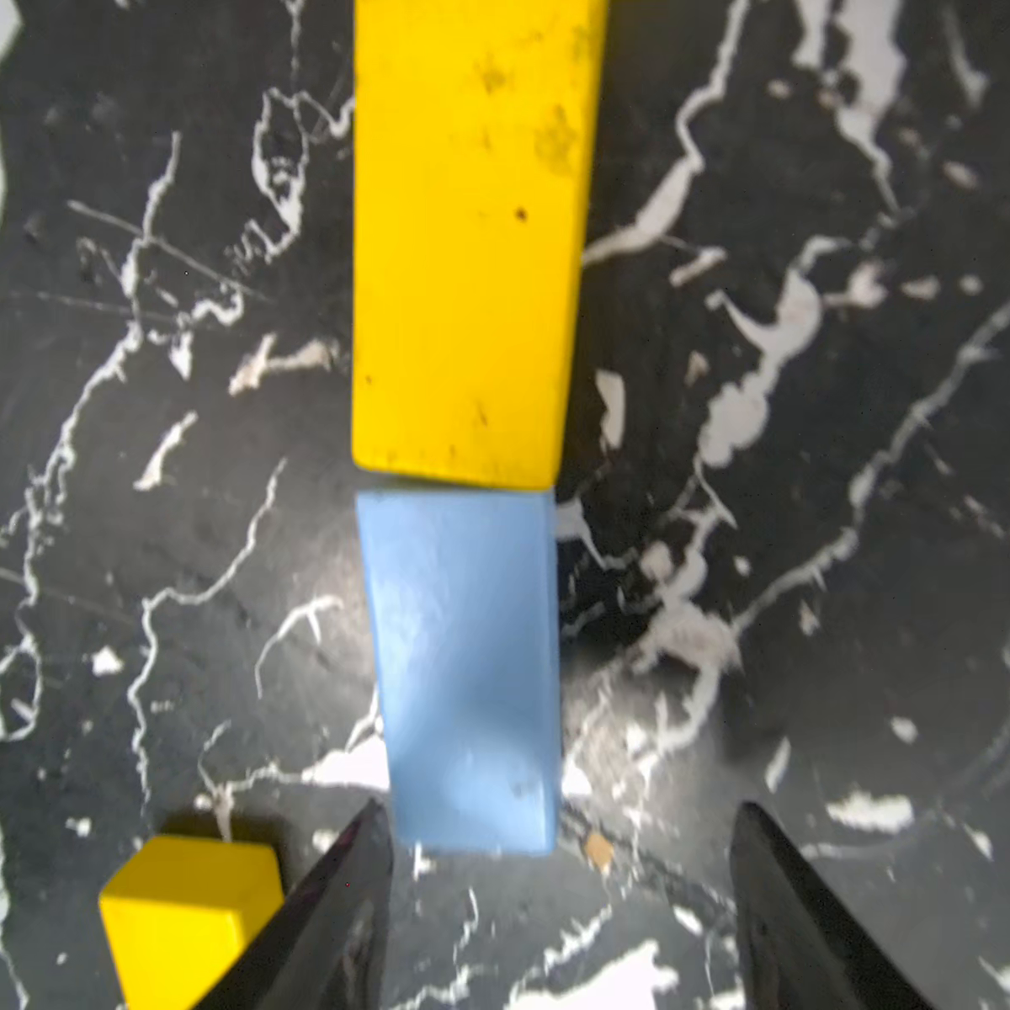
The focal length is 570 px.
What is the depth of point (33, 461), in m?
0.102
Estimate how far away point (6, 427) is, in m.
0.100
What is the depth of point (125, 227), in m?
0.089
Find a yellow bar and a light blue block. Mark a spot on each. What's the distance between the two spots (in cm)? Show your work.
Yellow bar: at (478, 75), depth: about 6.8 cm
Light blue block: at (455, 549), depth: about 8.4 cm
Difference across the image: about 5.4 cm
Depth difference = 8.4 - 6.8 = 1.6 cm
Straight-line distance = sqrt(difference across the image^2 + depth difference^2) = sqrt(5.4^2 + 1.6^2) = 5.6 cm
